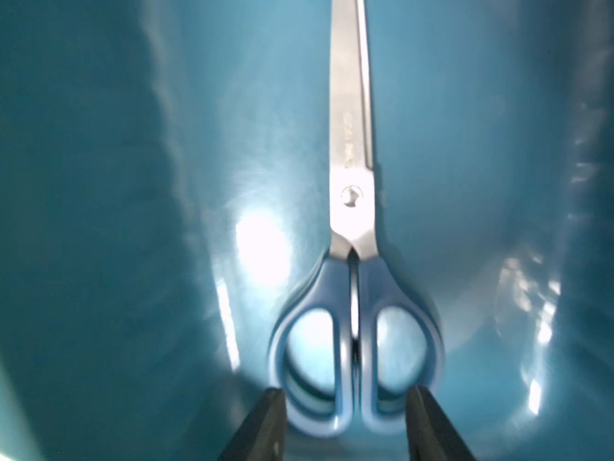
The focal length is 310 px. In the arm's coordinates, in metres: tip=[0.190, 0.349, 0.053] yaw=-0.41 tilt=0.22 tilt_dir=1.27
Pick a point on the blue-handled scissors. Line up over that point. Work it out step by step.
Blue-handled scissors: at (352, 203)
Spot straight below the gripper: (343, 353)
Gap right in the image ≈ 0.003 m
Gap up in the image ≈ 0.057 m
Image right, in the arm's axes = (cos(yaw), sin(yaw)) = (cos(-0.41), sin(-0.41)) = (0.917, -0.399)
Image up, in the arm's axes = (-sin(yaw), cos(yaw)) = (0.399, 0.917)
Move = gap right · image right + gap up · image up = 0.003 · (0.917, -0.399) + 0.057 · (0.399, 0.917) = (0.025, 0.051) m
Goal = tip + move = (0.190, 0.349) + (0.025, 0.051) = (0.215, 0.400) m
Length of the move = √(0.025² + 0.051²) = 0.057 m
Lined up already (within 0.02 m)? 0.057 ≥ 0.02, so no
